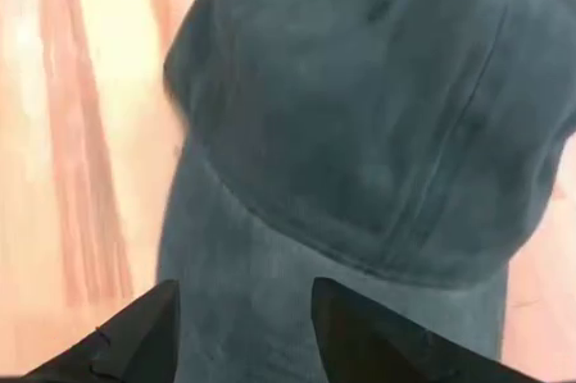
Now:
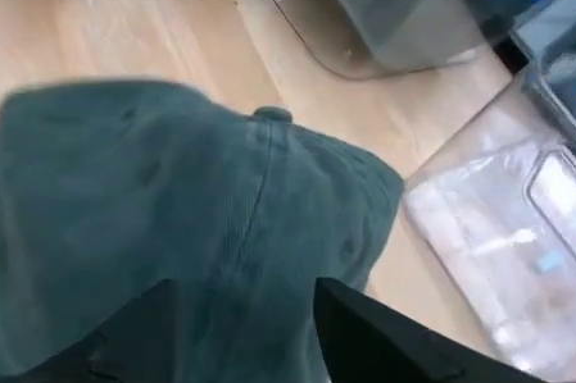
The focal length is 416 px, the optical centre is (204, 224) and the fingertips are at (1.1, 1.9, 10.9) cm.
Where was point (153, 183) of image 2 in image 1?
[384, 19]
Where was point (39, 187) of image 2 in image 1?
[267, 33]
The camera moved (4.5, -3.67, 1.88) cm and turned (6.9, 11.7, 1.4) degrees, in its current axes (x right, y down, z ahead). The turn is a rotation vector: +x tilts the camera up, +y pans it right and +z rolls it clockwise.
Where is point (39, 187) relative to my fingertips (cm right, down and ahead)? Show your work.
In image 1: (267, 33)
Lens distortion: small
Corrected for the turn = (267, 33) rotated by (-6.9, -11.7, -1.4) degrees = (177, 92)
Shift in x = 177 - 39 = 138 px
Pixels from centre = 177 - 204 = -27 px
Depth = (focal length · move right - pixels from centre · move ahead) / shift = (416 · 4.5 - (-27) · 1.88) / 138 = (1872 - (-50.76)) / 138 = 1922.76 / 138 = 13.9 cm
Right of the camera = (x - centre x) · depth / focal length = (39 - 204) · 13.9 / 416 = -5.5 cm
Down from the camera = (y - centre y) · depth / focal length = (187 - 224) · 13.9 / 416 = -1.2 cm
From the fingertips = (right, down, depth) - fingertips = (-5.5, -1.2, 13.9) - (1.1, 1.9, 10.9) = (-6.6, -3.1, 3.0) cm
Between the fingers? no
